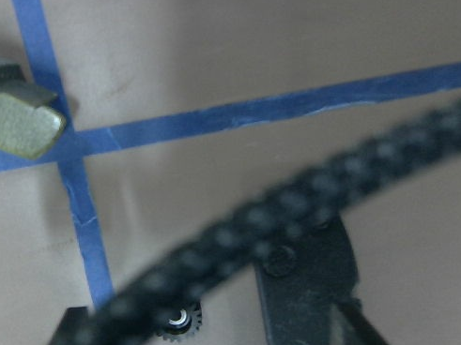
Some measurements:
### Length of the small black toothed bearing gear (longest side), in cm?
2.1 centimeters

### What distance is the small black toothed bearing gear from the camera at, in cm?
19.0 centimeters

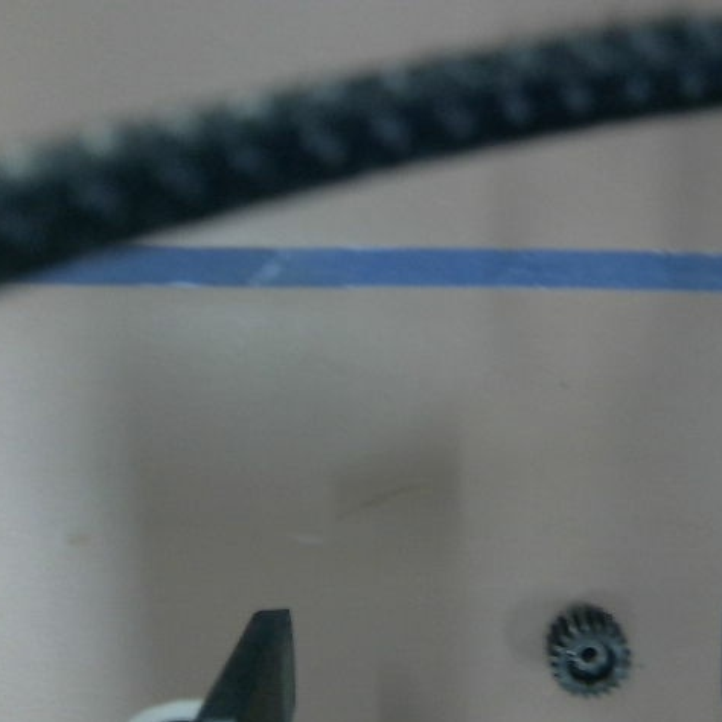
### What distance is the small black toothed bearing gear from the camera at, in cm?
19.4 centimeters

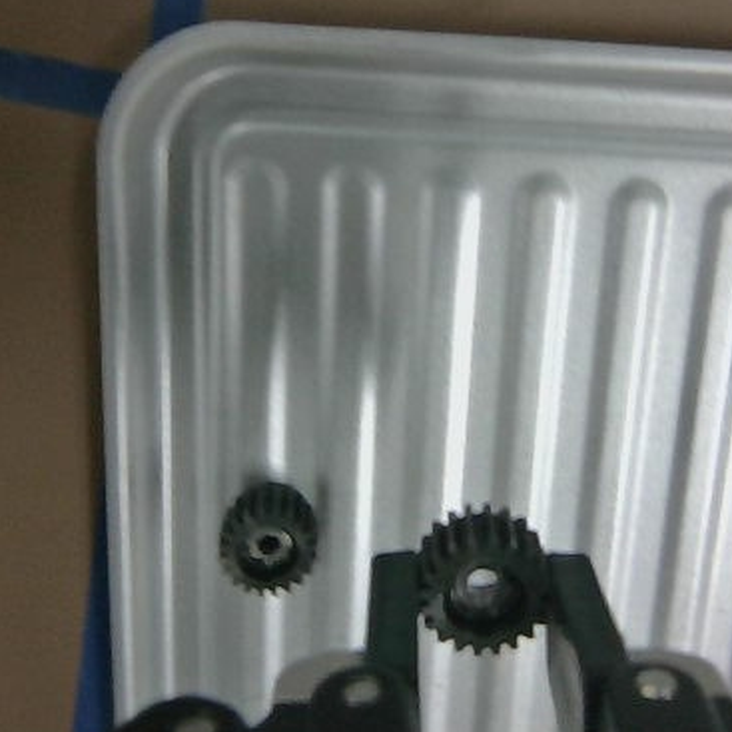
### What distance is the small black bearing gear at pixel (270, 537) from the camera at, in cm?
20.4 centimeters

